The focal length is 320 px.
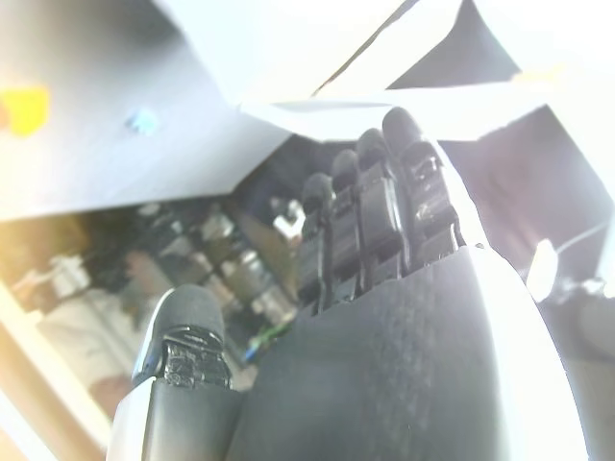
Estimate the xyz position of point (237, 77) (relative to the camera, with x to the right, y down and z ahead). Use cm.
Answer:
(-3.9, -7.2, 13.6)

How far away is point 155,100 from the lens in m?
0.361

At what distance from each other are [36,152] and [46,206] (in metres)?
0.111

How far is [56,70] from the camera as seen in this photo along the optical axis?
0.822 feet

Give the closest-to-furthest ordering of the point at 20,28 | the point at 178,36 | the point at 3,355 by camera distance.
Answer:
the point at 20,28
the point at 178,36
the point at 3,355

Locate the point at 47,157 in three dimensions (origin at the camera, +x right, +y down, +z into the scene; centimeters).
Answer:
(-29.5, -9.2, 32.5)

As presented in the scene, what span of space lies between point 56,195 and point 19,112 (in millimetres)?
174

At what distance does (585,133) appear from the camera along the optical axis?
0.409 m

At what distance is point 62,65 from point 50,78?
15 mm

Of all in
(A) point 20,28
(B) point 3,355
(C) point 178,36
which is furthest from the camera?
(B) point 3,355

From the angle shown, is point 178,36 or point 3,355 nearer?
point 178,36

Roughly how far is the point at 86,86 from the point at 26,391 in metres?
0.449

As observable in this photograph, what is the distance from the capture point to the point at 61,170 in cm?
35.5

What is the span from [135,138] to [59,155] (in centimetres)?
8.8

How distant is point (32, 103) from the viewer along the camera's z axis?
0.249 meters

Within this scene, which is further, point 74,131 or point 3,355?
point 3,355

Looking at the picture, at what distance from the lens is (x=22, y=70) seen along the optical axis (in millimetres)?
232

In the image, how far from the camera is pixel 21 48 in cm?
21.8

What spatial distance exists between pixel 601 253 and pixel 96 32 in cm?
59.2

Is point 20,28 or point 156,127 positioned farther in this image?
point 156,127

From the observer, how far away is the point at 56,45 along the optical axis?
0.233m

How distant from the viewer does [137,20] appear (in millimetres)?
261

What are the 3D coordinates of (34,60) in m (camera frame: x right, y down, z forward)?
(-0.223, -0.140, 0.231)
